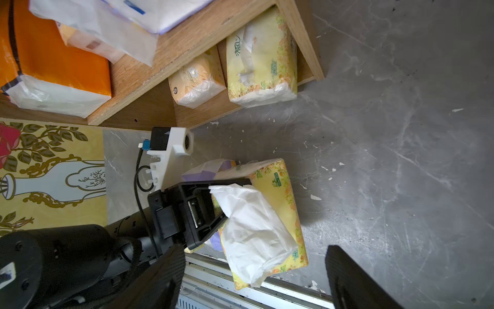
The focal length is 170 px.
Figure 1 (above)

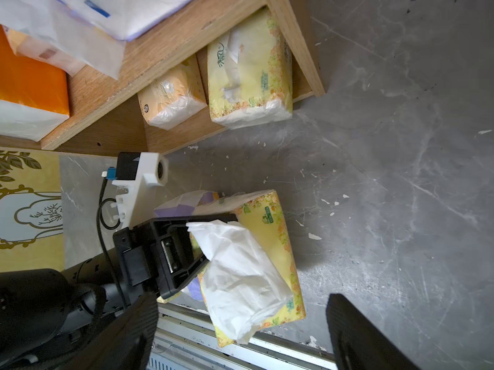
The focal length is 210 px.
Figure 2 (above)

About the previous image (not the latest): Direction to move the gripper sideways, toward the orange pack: left.
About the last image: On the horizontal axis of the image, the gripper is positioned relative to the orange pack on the right.
